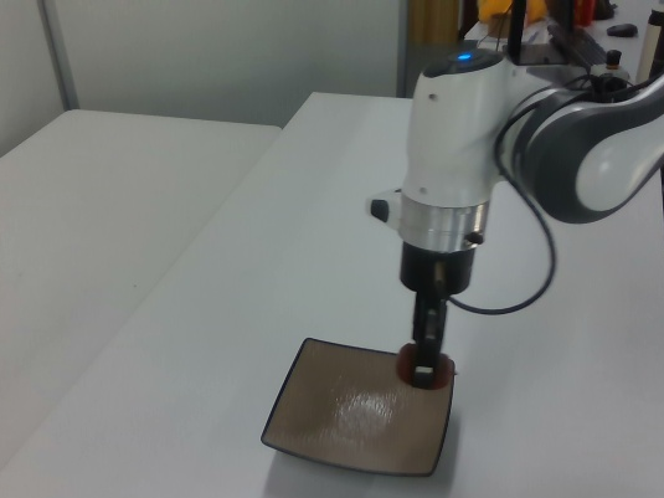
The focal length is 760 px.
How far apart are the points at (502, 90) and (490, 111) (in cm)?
2.2
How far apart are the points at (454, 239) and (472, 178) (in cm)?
6.2
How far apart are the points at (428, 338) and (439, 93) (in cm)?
24.3
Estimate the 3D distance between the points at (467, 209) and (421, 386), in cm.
22.8
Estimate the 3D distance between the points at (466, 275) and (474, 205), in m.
0.082
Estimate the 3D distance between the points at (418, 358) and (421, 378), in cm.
3.9
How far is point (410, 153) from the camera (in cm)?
73.2
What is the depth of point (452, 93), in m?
0.675
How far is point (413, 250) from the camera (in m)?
0.774
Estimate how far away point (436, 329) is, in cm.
80.9
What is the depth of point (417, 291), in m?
0.784
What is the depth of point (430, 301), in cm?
78.2
